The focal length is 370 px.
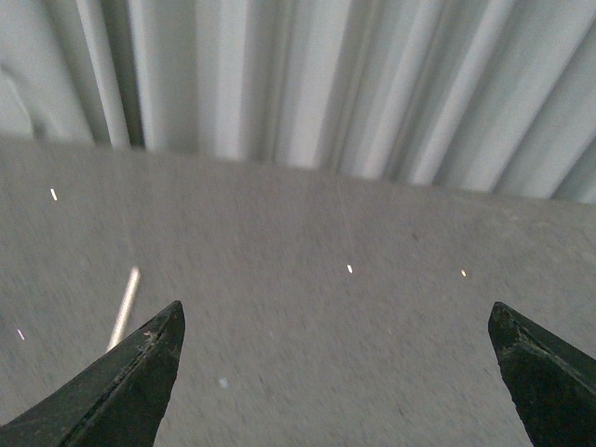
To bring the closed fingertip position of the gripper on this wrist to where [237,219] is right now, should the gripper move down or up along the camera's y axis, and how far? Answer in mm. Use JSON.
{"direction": "up", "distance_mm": 34}

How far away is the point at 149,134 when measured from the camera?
61.2 cm

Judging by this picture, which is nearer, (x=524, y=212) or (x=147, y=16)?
(x=147, y=16)

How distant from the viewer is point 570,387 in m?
0.072

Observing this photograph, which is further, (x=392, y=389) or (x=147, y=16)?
(x=147, y=16)

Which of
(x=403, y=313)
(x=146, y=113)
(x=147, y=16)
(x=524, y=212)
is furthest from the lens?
(x=524, y=212)

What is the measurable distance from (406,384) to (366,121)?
1.424 feet

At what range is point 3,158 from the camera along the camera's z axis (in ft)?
1.746

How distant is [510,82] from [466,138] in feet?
0.366

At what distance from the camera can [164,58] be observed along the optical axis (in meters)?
0.540

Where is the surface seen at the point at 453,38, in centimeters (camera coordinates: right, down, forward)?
(23.5, -28.7, 55.6)

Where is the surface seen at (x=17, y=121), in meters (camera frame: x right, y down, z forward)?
(-0.448, -0.170, 0.585)

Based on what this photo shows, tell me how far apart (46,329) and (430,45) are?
1.991 ft

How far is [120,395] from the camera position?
67mm

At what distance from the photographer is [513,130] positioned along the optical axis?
2.019 ft

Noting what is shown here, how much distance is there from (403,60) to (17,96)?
23.04 inches

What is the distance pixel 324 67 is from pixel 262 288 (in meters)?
0.345

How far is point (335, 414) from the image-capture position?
1.088 feet

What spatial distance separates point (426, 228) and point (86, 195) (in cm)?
49.5

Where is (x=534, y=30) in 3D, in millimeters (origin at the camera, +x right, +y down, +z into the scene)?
(345, -289, 537)

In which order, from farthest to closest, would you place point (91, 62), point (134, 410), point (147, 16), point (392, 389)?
point (91, 62) → point (147, 16) → point (392, 389) → point (134, 410)

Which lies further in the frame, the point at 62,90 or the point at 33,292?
the point at 62,90

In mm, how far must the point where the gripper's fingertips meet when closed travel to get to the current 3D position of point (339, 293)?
350

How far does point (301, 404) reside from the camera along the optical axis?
1.096 ft

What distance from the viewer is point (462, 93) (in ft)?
1.904

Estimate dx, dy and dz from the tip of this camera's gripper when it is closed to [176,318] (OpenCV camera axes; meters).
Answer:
(-0.038, 0.000, -0.010)

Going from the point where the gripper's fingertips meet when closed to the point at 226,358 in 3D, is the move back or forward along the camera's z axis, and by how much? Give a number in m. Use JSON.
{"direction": "forward", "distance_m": 0.257}
